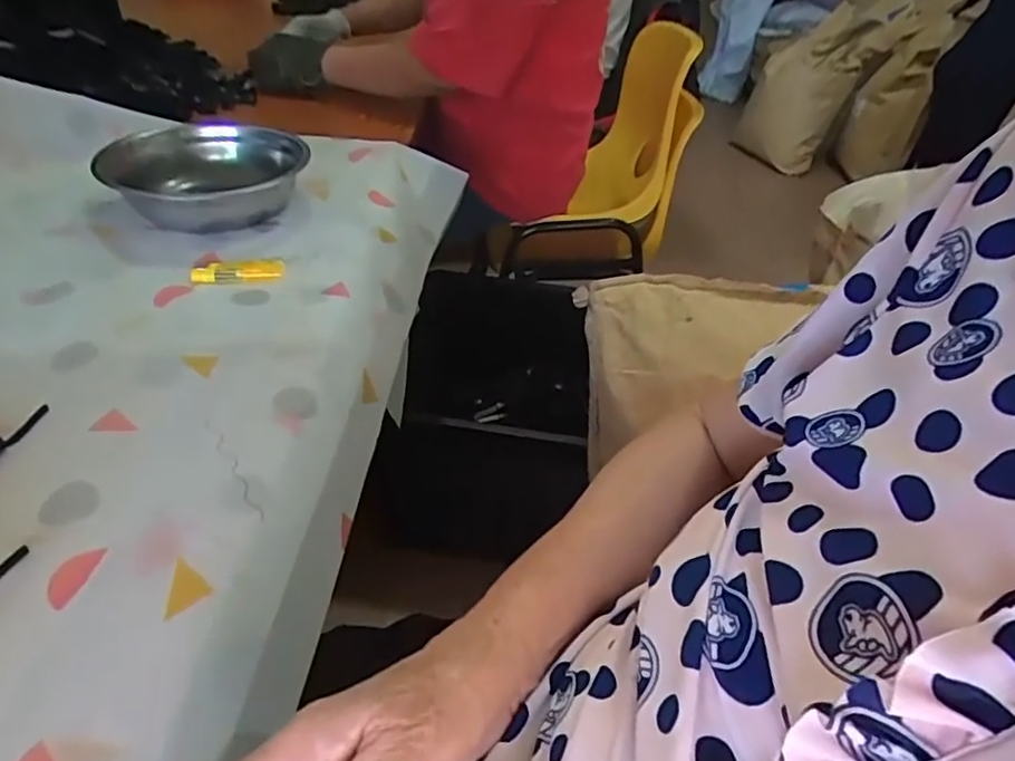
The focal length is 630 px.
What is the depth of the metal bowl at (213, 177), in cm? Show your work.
Edges: (90, 167), (305, 167)
Real span ≈ 24.0 cm
Span in pixels = 305 − 90 = 215 px
Depth = focal length × real span ÷ span in pixels = 630 × 24.0 ÷ 215 = 70.3 cm
